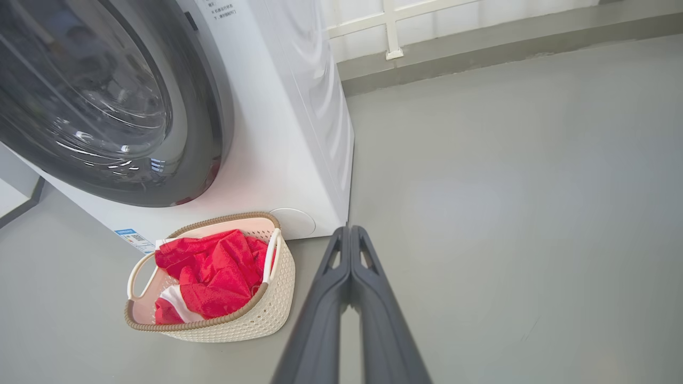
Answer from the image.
> How far from the surface at (200, 96) is the surface at (62, 316)?
A. 77cm
B. 153cm
A
> Determine the distance from the surface at (187, 364) to the surface at (143, 22).
A. 94cm
B. 17cm
C. 53cm
D. 30cm
C
> Looking at this photo, is the surface at (187, 364) or the surface at (289, 96) farther from where the picture was taken?
A. the surface at (289, 96)
B. the surface at (187, 364)
B
> How far back from the lens is the surface at (62, 316)?
A. 30cm
B. 14cm
C. 63cm
C
> How much distance separates the camera from the surface at (200, 96)?
A. 79cm
B. 50cm
C. 31cm
D. 125cm
C
> From where this photo was taken, how far away is the surface at (143, 22)?
A. 18cm
B. 27cm
C. 12cm
B
> Of the two, the surface at (269, 145) and the surface at (238, 54), which is closest to the camera?
A. the surface at (238, 54)
B. the surface at (269, 145)
A
